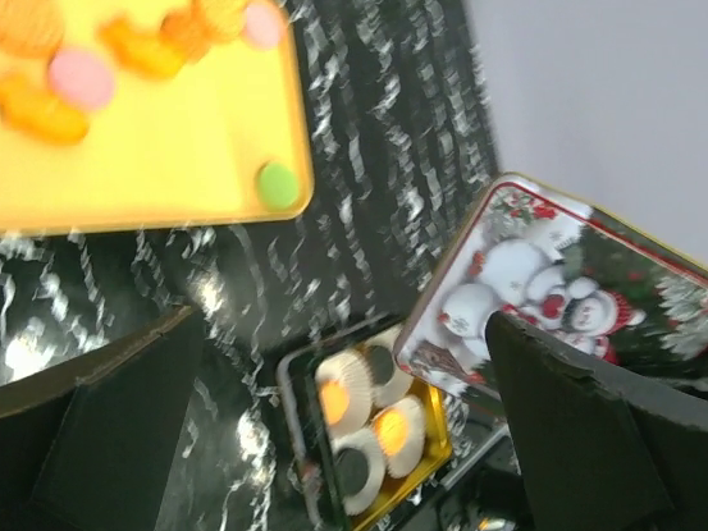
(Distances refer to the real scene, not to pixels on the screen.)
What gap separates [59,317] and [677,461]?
0.369m

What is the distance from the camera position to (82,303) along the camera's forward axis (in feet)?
1.157

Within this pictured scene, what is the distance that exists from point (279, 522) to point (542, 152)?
0.674 m

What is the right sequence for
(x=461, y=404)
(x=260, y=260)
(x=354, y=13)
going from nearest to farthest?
(x=260, y=260), (x=354, y=13), (x=461, y=404)

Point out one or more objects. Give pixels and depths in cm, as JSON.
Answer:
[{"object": "tray", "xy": [183, 151], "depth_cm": 41.7}, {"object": "raised lid", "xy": [555, 279], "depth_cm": 32.2}, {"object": "tin", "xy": [433, 451], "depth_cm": 58.2}]

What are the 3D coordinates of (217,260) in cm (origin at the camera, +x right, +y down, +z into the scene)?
(-11.9, -0.5, 43.3)

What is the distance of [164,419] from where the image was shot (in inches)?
4.78

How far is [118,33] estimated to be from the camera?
1.233ft

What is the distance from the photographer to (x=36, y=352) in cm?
33.0

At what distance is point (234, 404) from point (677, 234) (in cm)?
65.7

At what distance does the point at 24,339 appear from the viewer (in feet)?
1.068

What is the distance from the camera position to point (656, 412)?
0.250ft

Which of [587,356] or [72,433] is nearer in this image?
[72,433]

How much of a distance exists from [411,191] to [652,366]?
1.236ft

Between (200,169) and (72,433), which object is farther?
(200,169)

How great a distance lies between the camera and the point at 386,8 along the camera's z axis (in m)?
0.643

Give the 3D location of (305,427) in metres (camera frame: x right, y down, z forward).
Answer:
(-0.044, 0.147, 0.454)

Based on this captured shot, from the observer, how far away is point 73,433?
0.267 feet
